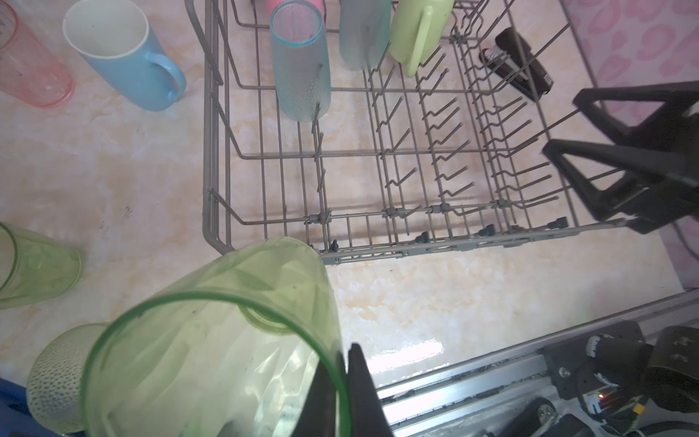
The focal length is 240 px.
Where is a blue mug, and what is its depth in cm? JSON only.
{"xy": [107, 31], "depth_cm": 30.8}
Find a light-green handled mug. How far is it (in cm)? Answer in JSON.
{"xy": [421, 19], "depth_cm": 33.5}
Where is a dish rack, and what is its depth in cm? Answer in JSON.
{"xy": [459, 179], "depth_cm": 43.5}
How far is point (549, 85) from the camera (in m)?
0.48
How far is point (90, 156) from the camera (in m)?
0.34
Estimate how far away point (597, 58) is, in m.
0.60
